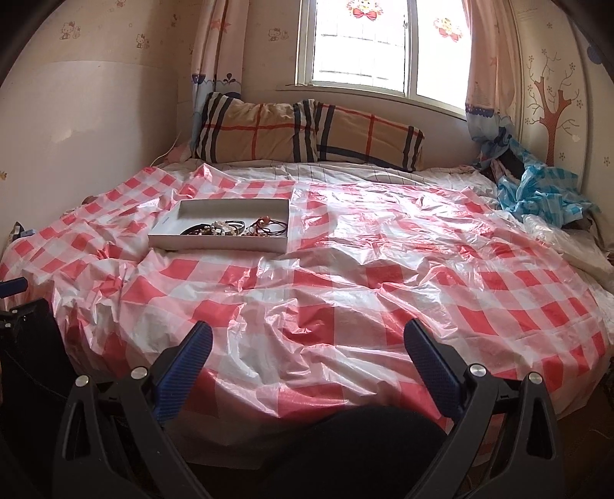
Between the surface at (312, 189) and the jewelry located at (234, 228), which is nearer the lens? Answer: the jewelry located at (234, 228)
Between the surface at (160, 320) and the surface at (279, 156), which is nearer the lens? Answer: the surface at (160, 320)
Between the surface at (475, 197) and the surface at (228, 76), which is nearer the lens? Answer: the surface at (475, 197)
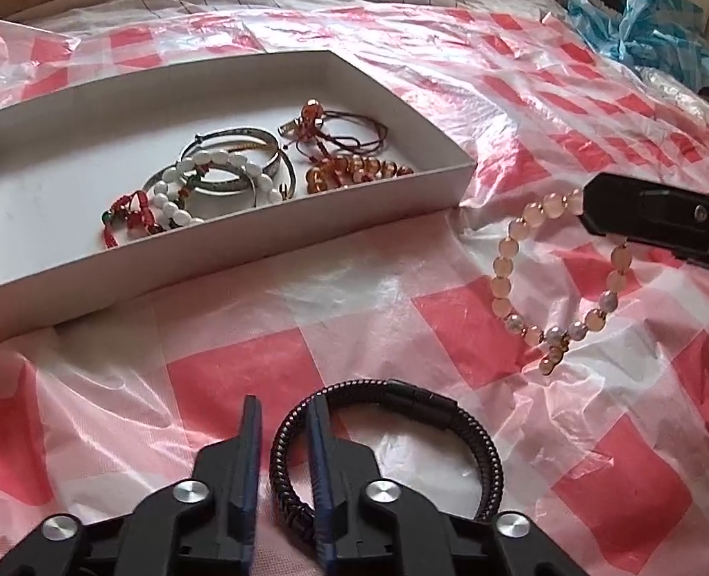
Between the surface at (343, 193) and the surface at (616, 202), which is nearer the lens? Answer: the surface at (616, 202)
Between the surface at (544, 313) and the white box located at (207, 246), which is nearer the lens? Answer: the white box located at (207, 246)
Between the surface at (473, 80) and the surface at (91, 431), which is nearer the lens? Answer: the surface at (91, 431)
